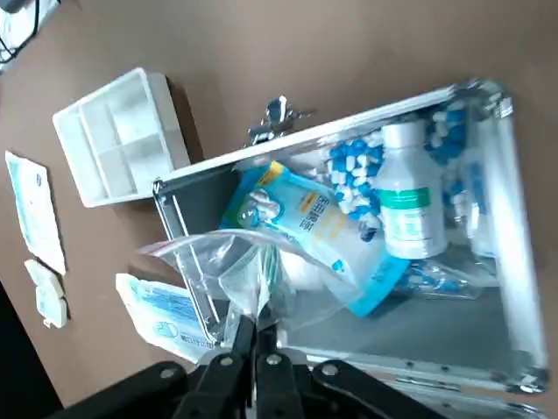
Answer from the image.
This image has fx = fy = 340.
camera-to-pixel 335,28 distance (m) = 0.284
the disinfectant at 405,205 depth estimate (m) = 0.241
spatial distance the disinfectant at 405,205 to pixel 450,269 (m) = 0.075
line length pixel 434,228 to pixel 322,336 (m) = 0.121
